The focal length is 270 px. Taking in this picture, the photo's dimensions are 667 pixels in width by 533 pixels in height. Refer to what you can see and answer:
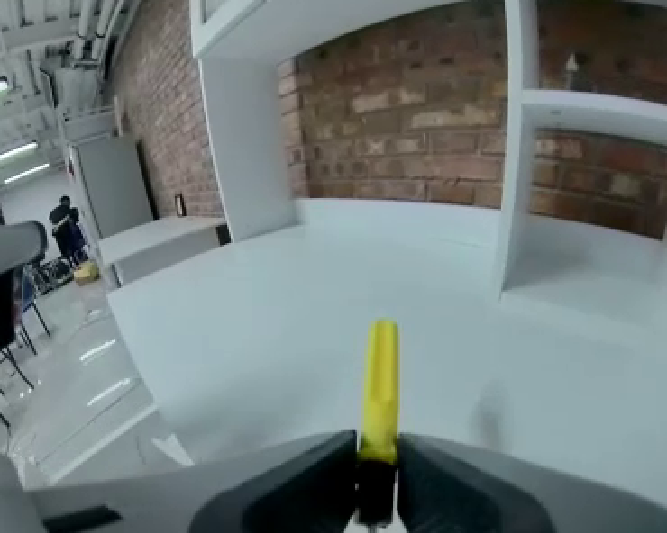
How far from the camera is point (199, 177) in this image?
1529 millimetres

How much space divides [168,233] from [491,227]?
1.415m

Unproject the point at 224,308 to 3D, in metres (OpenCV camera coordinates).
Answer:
(-0.175, 0.064, 0.428)

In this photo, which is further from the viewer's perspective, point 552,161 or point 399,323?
point 552,161

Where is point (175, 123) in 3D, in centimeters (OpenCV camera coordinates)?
(-97.6, -87.9, 153.9)

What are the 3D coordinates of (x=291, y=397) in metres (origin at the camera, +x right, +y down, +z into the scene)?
(-0.043, 0.122, 0.241)

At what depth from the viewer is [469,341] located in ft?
0.871

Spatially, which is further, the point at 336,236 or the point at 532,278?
the point at 336,236

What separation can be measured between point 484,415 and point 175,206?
2.216 meters

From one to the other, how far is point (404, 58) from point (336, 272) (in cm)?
54.7

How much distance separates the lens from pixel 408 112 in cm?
62.3

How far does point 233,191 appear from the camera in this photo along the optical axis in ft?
2.534

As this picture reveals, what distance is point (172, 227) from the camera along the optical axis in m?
1.458

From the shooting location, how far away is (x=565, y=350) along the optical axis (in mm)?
217

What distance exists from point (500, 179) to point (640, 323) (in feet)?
1.356

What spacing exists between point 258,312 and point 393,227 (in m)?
0.413

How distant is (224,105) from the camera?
699mm

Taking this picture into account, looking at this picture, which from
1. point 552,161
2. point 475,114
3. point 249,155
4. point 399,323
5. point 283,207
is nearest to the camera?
point 399,323

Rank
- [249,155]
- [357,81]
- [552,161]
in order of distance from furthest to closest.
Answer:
[249,155] > [357,81] > [552,161]

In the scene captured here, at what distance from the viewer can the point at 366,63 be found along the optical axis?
0.647 meters

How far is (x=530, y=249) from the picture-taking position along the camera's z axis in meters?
0.448

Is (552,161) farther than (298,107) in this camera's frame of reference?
No

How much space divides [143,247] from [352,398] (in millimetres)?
1232
